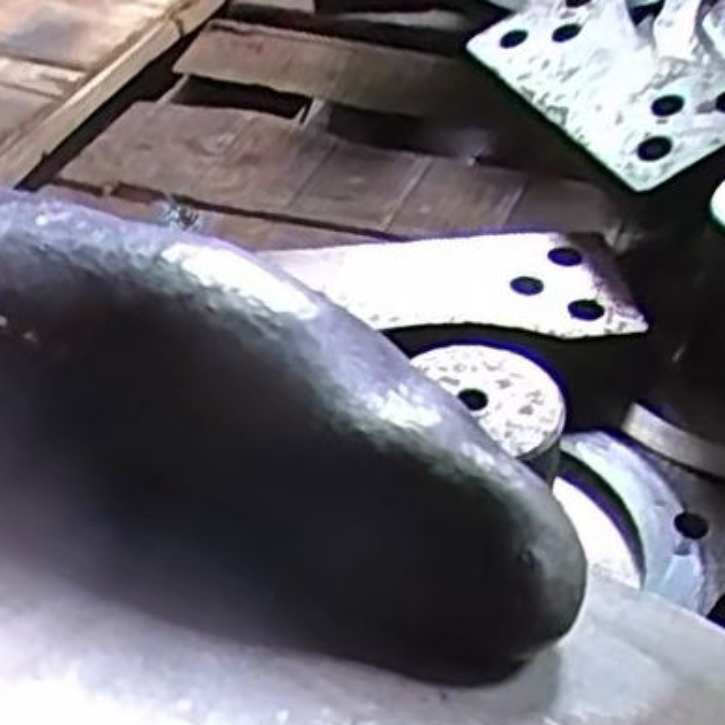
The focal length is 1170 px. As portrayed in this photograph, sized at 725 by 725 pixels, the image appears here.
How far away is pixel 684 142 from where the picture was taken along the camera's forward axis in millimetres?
396

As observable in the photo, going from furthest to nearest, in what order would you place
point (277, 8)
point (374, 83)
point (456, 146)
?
1. point (277, 8)
2. point (374, 83)
3. point (456, 146)

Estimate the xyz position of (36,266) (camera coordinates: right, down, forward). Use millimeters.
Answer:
(-40, -12, 144)

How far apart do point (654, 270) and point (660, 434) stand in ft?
0.255

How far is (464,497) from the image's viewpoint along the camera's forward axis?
0.437 ft

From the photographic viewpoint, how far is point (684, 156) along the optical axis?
39.4 centimetres

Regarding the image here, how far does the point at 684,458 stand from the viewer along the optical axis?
0.376m

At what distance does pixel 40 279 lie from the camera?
0.143m

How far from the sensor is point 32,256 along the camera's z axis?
14.5 centimetres

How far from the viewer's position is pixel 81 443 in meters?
0.142

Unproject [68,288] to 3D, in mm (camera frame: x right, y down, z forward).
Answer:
(-36, -9, 142)

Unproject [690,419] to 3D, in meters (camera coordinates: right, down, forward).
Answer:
(0.107, 0.019, 0.382)

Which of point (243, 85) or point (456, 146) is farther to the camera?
point (243, 85)

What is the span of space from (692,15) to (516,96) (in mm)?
81

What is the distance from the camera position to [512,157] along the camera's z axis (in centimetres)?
49.9

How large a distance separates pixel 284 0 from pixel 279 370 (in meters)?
0.577

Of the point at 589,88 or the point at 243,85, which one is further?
the point at 243,85

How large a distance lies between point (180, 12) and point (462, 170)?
0.986 feet

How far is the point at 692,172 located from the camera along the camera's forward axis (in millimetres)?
382

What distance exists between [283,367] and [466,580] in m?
0.033

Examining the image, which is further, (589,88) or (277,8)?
(277,8)

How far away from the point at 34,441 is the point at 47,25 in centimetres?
62.2

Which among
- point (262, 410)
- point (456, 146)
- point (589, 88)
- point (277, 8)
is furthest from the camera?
point (277, 8)
